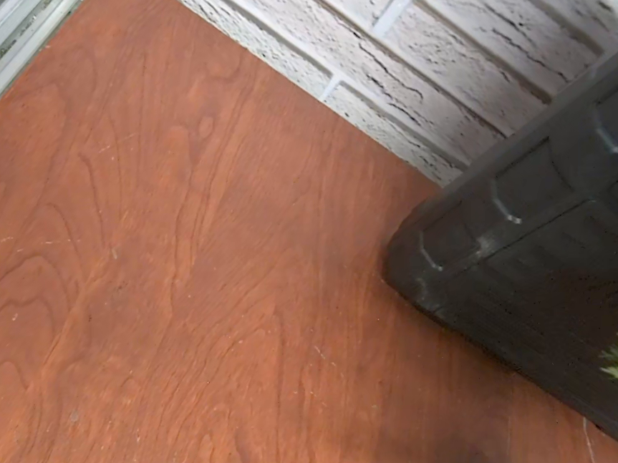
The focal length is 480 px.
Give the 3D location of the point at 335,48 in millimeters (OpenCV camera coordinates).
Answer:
(17, -162, 530)

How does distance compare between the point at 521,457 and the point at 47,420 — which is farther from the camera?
the point at 521,457

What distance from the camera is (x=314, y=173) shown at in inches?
19.22

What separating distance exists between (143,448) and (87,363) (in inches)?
2.52

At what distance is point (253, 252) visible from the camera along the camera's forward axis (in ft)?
1.32

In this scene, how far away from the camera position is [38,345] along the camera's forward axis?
0.27 m

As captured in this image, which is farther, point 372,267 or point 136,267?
point 372,267

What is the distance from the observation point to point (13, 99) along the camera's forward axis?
1.146 ft

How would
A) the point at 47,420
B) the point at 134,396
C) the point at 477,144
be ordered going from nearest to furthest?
the point at 47,420, the point at 134,396, the point at 477,144

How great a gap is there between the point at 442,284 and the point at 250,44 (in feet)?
0.98

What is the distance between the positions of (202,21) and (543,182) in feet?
1.10

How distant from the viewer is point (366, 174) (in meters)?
0.53

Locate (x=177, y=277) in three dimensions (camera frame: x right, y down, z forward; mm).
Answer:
(-100, 33, 352)

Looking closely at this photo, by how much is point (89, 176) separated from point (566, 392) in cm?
45.8

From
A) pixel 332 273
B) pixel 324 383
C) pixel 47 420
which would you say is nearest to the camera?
pixel 47 420

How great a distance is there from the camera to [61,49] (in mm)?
397

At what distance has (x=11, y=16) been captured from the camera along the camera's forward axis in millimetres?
409

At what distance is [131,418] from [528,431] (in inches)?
14.57

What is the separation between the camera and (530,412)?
0.49 meters

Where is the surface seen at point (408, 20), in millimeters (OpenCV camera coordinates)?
(79, -170, 506)

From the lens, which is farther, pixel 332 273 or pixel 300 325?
pixel 332 273

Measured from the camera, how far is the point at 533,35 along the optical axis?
1.654ft

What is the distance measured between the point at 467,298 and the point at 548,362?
10.2cm
